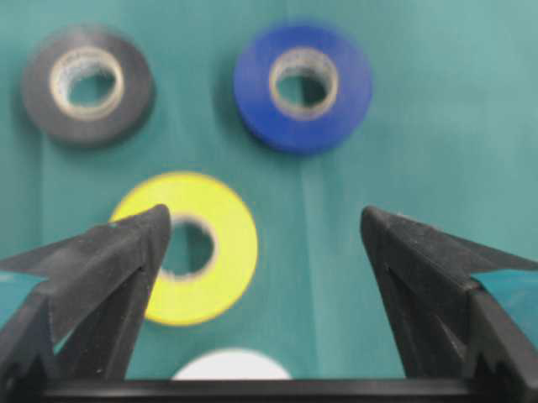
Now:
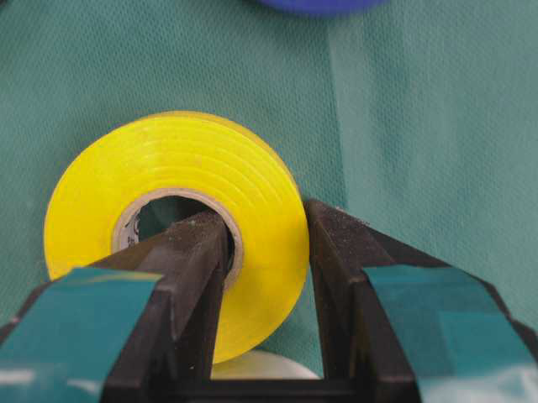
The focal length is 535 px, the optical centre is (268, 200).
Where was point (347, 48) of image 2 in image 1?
[312, 173]
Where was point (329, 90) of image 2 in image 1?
[302, 194]
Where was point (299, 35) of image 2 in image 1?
[287, 165]
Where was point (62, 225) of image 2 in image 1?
hidden
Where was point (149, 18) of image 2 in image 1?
[208, 150]
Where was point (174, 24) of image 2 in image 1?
[221, 154]
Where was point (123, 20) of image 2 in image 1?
[194, 149]
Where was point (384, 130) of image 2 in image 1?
[332, 219]
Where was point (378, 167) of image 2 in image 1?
[329, 239]
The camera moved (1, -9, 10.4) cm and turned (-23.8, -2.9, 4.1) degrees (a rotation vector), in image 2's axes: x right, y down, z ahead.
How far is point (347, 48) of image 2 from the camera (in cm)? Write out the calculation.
Match in image 1: (312, 173)
Lens distortion: small
Without the rotation = (312, 173) rotated by (23.8, 2.9, -4.1) degrees = (336, -74)
Disparity in y = -74 - 48 = -122 px
Pixels from centre = -74 - 200 = -274 px
Depth = (focal length · move down - pixels from centre · move ahead) / disparity = (535 · (-9) - (-274) · 10.4) / (-122) = (-4815 - (-2849.6)) / (-122) = -1965.4 / (-122) = 16.1 cm
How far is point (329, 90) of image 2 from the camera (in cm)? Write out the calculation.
Match in image 1: (302, 194)
Lens distortion: small
Without the rotation = (302, 194) rotated by (23.8, 2.9, -4.1) degrees = (325, -48)
Disparity in y = -48 - 90 = -138 px
Pixels from centre = -48 - 200 = -248 px
Depth = (focal length · move down - pixels from centre · move ahead) / disparity = (535 · (-9) - (-248) · 10.4) / (-138) = (-4815 - (-2579.2)) / (-138) = -2235.8 / (-138) = 16.2 cm
